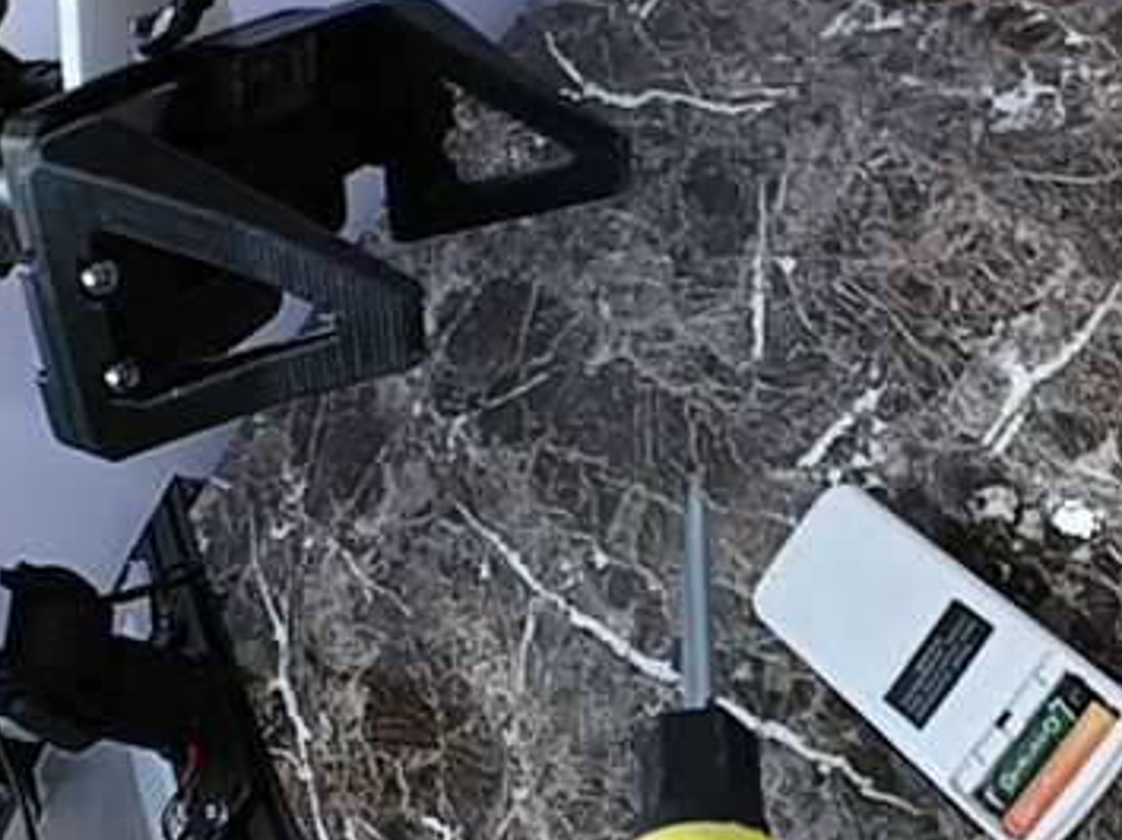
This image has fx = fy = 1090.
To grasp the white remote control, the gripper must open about 5.3 cm.
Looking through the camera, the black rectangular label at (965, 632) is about 30.7 cm away.
